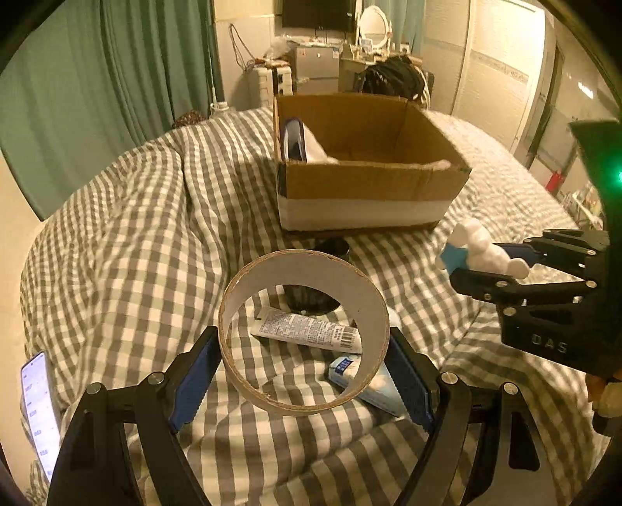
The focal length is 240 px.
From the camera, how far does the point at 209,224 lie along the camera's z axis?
262 mm

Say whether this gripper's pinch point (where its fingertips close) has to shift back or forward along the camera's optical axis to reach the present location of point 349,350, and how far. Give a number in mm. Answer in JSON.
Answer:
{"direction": "forward", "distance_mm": 62}

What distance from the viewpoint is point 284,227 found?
26.4 centimetres

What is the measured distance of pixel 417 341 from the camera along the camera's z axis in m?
0.218

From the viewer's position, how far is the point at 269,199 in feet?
1.001

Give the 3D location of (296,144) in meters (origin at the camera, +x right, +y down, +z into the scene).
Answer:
(-0.008, -0.112, 0.204)

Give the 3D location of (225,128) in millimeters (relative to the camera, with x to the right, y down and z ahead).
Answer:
(-157, -269, 397)

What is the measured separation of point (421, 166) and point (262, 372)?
244mm

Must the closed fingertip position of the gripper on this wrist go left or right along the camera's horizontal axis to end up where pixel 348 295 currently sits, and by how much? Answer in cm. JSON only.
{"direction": "right", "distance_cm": 2.4}

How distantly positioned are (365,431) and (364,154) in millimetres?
386

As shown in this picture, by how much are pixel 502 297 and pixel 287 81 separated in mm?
1885

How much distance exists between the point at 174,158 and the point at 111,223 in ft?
0.567

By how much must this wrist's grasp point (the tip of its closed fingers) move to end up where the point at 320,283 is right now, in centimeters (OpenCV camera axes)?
(0.9, -2.4, 0.6)

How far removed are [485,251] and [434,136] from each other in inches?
8.98

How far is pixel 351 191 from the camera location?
0.714 feet

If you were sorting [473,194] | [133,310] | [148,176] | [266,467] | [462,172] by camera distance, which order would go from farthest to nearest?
[473,194]
[148,176]
[462,172]
[133,310]
[266,467]

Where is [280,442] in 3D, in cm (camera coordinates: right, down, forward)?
(-1.7, 12.4, 13.3)

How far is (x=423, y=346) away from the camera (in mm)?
215

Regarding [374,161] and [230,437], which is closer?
[230,437]

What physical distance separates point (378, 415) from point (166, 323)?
193 millimetres

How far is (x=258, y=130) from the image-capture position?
15.65 inches

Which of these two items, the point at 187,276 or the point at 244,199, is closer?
the point at 187,276

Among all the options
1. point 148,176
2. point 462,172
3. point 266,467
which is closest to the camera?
point 266,467

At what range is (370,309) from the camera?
0.388 feet

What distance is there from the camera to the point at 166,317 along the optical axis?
17.6cm

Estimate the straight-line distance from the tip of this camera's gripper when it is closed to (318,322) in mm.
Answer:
82

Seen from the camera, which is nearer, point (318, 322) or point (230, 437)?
point (230, 437)
